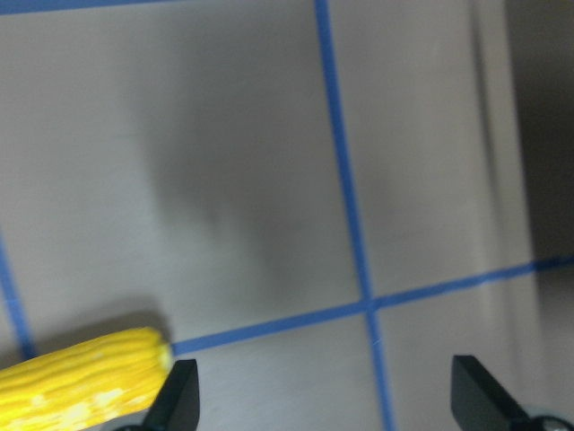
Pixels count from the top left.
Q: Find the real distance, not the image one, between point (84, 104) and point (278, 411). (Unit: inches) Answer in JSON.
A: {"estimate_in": 10.4}
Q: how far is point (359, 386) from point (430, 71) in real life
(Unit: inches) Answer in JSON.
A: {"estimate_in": 10.0}
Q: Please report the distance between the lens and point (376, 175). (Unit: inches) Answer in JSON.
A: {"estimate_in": 12.4}
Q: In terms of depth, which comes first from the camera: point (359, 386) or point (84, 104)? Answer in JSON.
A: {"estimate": "point (84, 104)"}
